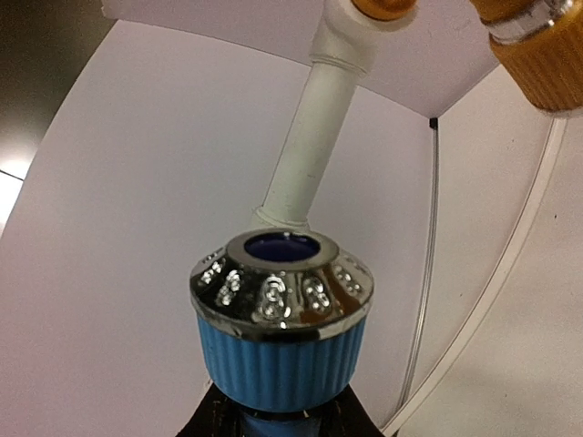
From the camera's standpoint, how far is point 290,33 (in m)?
0.654

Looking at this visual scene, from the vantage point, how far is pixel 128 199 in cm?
56.9

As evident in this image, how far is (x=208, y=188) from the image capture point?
1.995 ft

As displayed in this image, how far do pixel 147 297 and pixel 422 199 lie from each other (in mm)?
646

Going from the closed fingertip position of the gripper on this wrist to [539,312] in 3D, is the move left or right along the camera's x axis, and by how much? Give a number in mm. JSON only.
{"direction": "right", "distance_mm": 346}

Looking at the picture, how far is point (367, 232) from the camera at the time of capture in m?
0.649

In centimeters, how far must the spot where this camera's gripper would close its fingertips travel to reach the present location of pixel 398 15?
13.6

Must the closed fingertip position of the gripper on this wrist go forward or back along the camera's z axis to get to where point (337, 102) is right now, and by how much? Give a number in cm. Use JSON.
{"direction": "forward", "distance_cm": 4.9}

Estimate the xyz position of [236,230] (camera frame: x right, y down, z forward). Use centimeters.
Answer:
(-9.2, 3.5, 59.6)

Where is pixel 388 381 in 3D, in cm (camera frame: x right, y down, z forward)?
(22.2, 35.8, 56.7)

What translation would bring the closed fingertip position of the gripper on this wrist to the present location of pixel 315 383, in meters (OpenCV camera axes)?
(0.006, -0.016, -0.035)

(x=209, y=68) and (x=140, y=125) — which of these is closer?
(x=140, y=125)

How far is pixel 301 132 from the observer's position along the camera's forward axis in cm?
15.0

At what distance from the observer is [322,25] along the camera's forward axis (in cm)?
13.3

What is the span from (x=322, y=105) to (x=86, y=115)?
0.678 meters

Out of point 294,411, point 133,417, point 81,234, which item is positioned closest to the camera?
point 294,411

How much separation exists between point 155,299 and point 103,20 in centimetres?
86.7

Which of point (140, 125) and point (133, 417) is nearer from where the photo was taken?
point (133, 417)

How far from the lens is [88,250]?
526 millimetres

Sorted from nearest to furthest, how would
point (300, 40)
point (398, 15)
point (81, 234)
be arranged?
point (398, 15), point (81, 234), point (300, 40)

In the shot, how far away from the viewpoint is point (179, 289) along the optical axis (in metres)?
0.544

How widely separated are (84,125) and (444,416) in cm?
92.5

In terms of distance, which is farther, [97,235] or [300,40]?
[300,40]

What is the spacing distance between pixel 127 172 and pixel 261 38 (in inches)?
17.90

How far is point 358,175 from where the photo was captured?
0.684 metres

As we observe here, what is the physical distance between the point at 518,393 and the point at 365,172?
21.34 inches

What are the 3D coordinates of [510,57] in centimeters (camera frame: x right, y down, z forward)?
(6.0, -4.1, 6.0)
